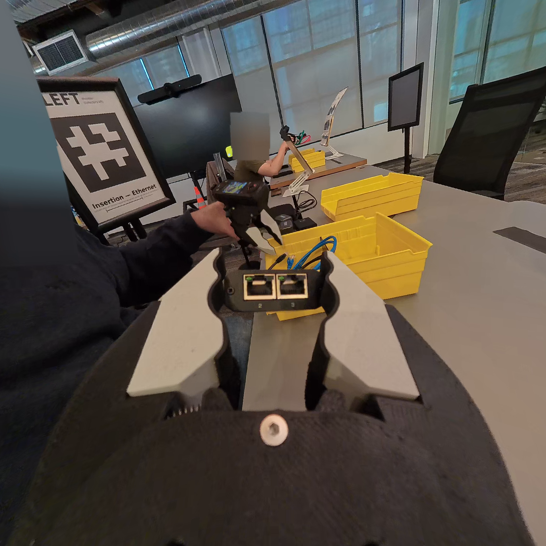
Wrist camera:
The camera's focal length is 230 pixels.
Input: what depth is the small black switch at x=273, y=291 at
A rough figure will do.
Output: approximately 12cm
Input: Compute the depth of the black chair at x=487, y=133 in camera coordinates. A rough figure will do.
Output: approximately 102cm
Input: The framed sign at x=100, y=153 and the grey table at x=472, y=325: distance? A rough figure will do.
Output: approximately 83cm
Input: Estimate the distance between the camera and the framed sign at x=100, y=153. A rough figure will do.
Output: approximately 55cm
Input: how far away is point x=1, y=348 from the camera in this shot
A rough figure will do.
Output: approximately 20cm
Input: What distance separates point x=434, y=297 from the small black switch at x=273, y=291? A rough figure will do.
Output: approximately 41cm
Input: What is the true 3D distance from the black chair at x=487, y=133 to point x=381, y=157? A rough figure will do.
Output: approximately 433cm
